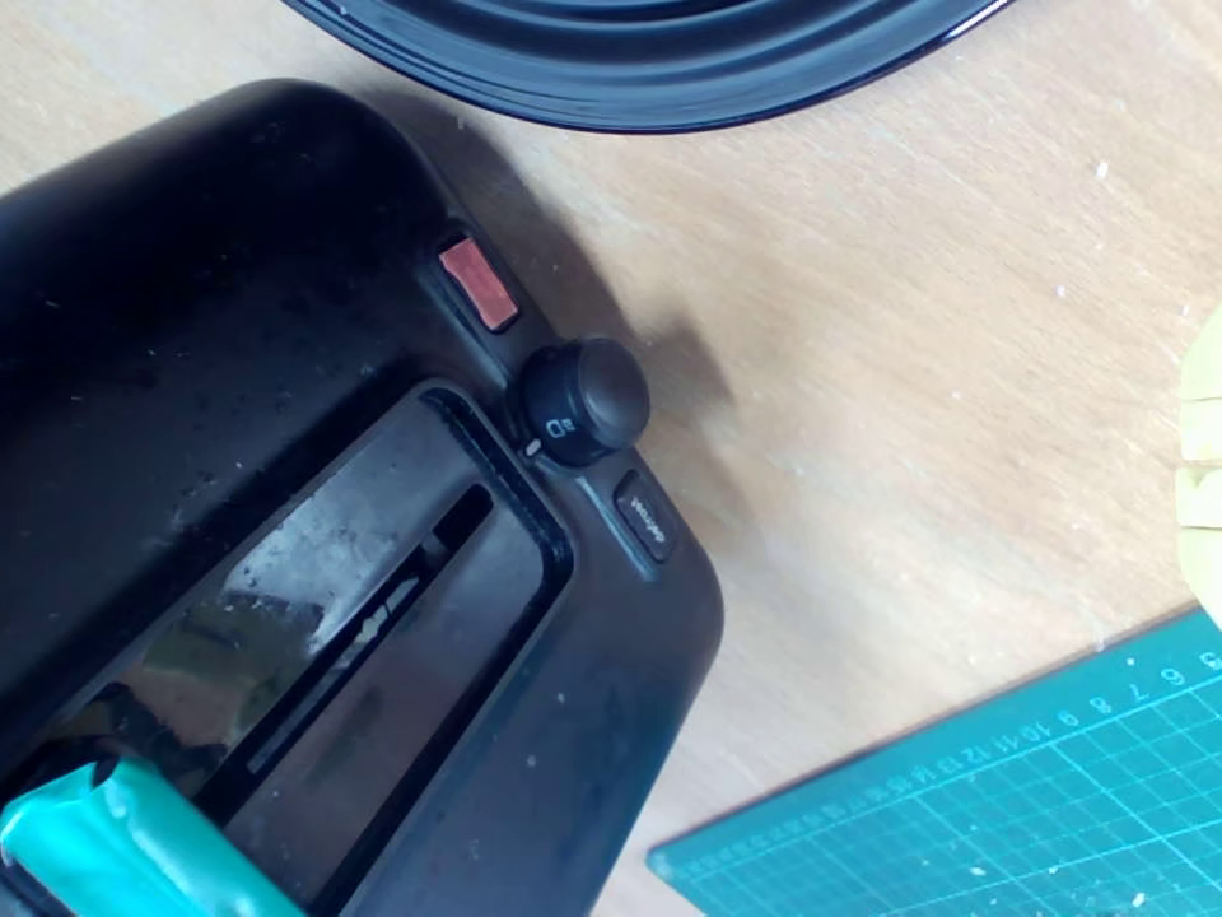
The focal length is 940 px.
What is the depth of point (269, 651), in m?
0.20
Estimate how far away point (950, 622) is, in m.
0.35
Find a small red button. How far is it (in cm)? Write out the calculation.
Position in the image: (463, 263)
Edge pixels: (453, 245), (507, 322)
Apparent size = sqrt((507 - 453)^2 + (322 - 245)^2) = 94 px
Actual size: about 2.6 cm
Distance = focal length * actual size / apparent size = 940 * 2.6 / 94 = 26.0 cm
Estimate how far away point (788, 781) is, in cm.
44.8
